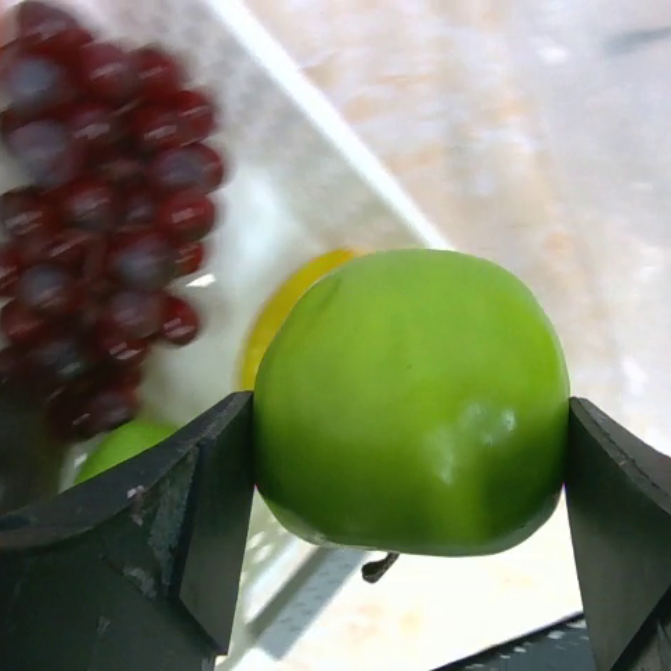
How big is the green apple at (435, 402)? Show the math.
Physical size ≈ 6.7 cm
Opposite edges: (255, 390), (567, 411)
Size in the image = √((567 − 255)² + (411 − 390)²) = 313 px
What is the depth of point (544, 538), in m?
0.334
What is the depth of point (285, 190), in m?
0.269
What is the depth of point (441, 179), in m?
0.317
